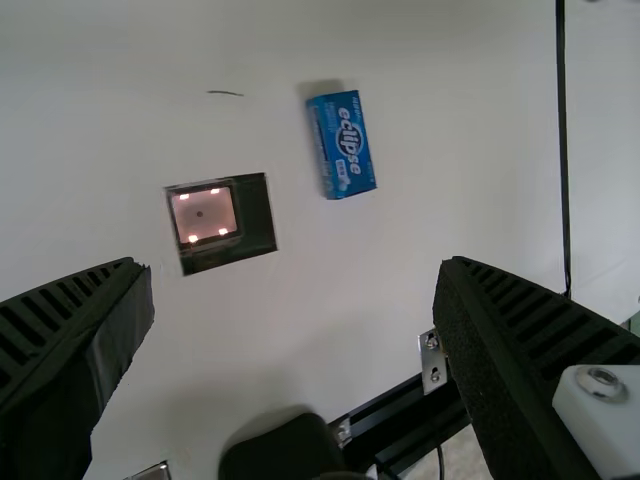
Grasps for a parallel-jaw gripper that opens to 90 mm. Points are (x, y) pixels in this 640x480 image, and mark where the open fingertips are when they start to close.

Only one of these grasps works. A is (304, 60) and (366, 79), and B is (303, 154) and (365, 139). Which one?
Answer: B

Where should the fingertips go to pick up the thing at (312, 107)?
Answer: [[288, 159], [377, 137]]

